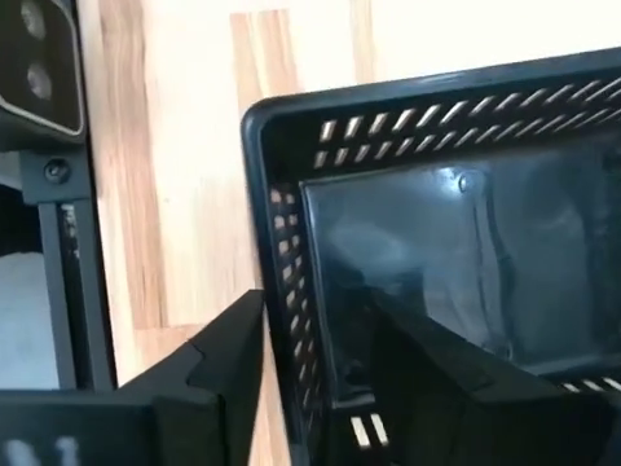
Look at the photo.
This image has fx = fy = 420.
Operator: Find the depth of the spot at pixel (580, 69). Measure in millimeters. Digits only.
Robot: 95
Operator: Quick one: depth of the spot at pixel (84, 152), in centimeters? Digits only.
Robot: 14.1
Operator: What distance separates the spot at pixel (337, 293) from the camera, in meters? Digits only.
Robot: 0.143
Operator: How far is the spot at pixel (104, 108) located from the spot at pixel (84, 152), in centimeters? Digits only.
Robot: 1.8
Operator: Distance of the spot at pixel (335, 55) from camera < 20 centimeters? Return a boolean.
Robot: True
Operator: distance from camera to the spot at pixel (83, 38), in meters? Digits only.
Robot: 0.145
